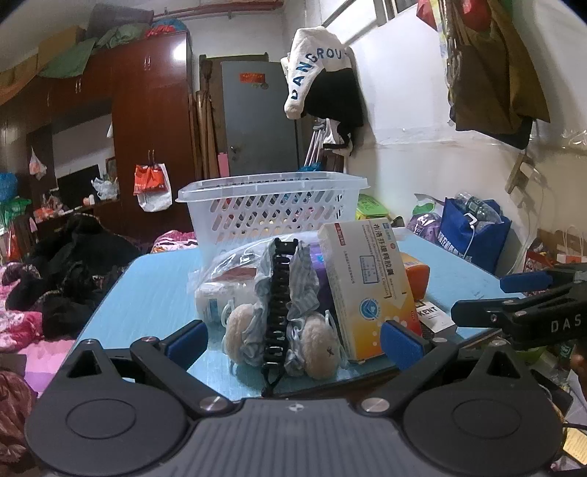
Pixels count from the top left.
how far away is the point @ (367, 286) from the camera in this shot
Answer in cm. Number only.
22.4
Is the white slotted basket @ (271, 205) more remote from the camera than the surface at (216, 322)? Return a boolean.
true
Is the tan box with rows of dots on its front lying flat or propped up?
It is propped up at a slight tilt.
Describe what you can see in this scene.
A light blue table in a cluttered room holds a white slotted basket with a pile of packages and other items in front of it. Black gripper parts show along the bottom of the view. Clothes and bags hang on the walls and furniture around the room, and more fabric is heaped on the left.
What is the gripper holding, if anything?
The gripper doesn't appear to be holding anything, though its fingers are close to the items on the table.
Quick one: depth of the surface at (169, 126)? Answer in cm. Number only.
204.3
